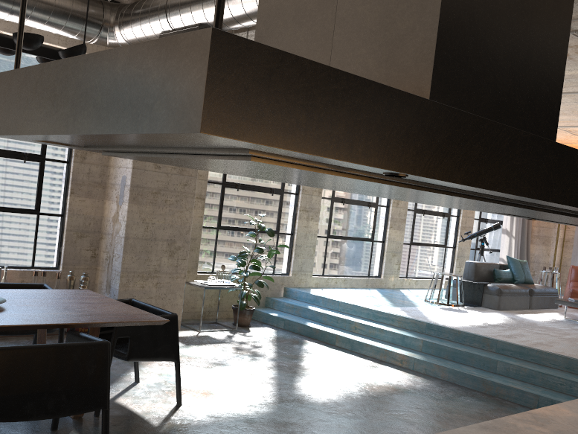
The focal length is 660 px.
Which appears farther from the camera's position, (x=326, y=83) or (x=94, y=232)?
(x=94, y=232)

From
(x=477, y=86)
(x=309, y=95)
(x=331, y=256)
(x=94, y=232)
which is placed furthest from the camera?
(x=331, y=256)

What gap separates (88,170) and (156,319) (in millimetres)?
3644

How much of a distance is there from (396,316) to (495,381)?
6.45ft

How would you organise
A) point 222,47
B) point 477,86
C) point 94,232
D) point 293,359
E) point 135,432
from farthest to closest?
1. point 94,232
2. point 293,359
3. point 135,432
4. point 477,86
5. point 222,47

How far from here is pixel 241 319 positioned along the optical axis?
882cm

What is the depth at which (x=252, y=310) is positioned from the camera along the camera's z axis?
29.1ft

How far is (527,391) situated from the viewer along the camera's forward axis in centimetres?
649

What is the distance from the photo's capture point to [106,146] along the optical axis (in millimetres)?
924

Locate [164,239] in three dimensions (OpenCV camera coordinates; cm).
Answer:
(-150, 27, 787)

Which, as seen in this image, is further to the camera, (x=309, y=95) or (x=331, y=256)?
(x=331, y=256)

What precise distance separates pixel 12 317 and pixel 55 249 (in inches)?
143

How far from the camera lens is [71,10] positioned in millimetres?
6685

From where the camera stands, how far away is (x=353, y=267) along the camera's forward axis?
11258 millimetres

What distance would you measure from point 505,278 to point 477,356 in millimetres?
4253

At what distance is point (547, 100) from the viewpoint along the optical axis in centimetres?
113

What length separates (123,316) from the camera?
4.61 m

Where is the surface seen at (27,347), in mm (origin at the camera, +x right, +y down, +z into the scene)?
(-1431, 714, 3561)

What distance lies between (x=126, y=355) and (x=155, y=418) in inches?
20.2

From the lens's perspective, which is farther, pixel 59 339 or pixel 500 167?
pixel 59 339

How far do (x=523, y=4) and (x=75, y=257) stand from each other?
24.0 feet

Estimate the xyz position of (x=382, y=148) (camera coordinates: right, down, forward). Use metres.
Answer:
(0.10, -0.08, 0.73)

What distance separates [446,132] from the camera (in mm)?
810
